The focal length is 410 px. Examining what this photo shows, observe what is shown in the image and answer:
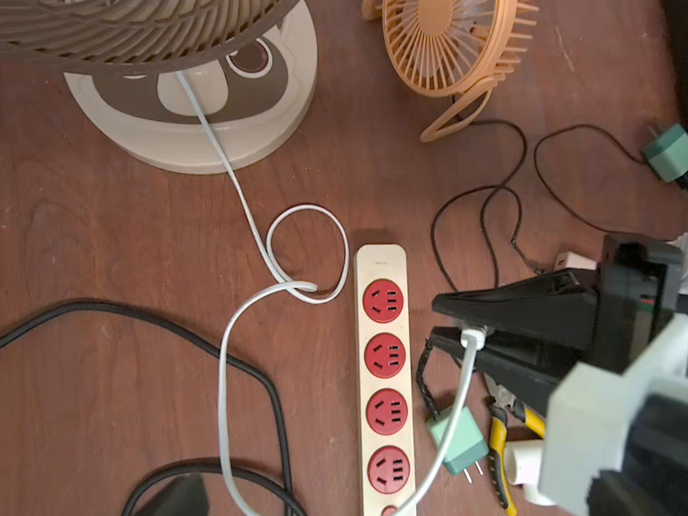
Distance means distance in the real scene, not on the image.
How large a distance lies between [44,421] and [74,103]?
255 mm

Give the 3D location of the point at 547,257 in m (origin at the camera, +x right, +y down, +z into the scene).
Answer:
(0.215, -0.001, 0.403)

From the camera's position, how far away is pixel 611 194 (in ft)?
1.355

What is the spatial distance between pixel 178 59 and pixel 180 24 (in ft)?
0.071

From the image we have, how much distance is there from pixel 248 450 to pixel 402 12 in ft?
1.288

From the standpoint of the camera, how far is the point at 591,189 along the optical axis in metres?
0.413

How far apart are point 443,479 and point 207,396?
227 mm

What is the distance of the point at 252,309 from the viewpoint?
1.260 feet

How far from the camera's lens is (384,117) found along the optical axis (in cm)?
41.1

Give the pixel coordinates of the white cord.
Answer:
[223, 385]

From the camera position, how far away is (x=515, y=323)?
0.195m

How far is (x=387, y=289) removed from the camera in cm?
37.0

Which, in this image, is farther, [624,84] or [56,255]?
[624,84]

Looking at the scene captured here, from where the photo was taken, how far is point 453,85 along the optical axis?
1.111 ft

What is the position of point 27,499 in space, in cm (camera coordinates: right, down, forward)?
(-24.6, 17.8, 36.1)

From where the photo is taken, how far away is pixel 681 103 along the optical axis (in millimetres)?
419

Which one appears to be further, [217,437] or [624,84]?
[624,84]
